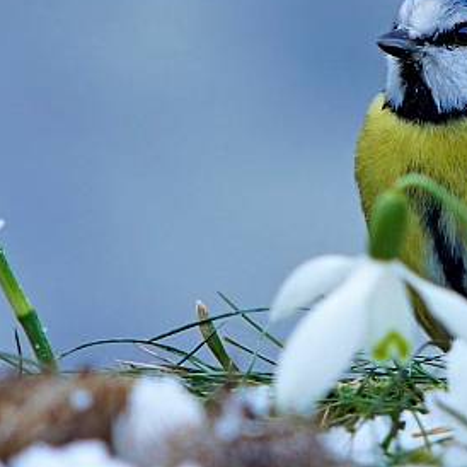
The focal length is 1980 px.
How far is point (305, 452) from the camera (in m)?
0.266
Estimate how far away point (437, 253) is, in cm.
43.3
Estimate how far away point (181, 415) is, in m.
0.271
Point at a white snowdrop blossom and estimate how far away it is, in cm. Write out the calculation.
Pixel: (358, 321)
Edges: (285, 343), (462, 297)
Size in the image = sqrt((462 - 285)^2 + (343 - 297)^2) = 183 px
Physical size: about 2.5 cm
Depth = focal length * physical size / size in the image = 1980 * 2.5 / 183 = 27.0 cm
